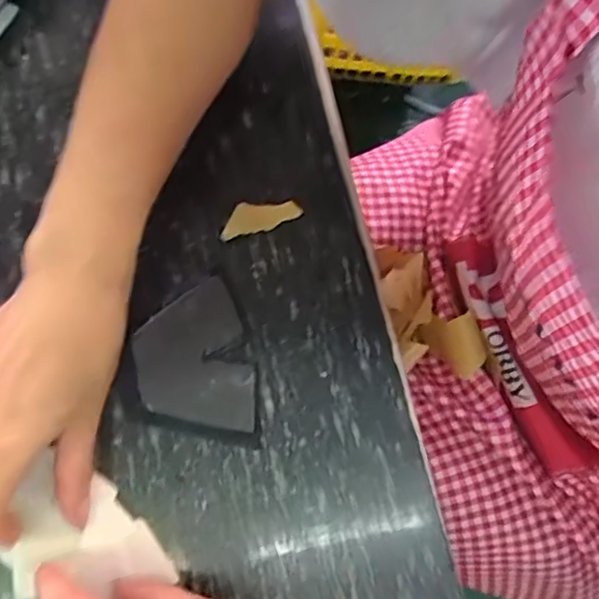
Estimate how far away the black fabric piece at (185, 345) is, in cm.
33.7
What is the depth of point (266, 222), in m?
0.350
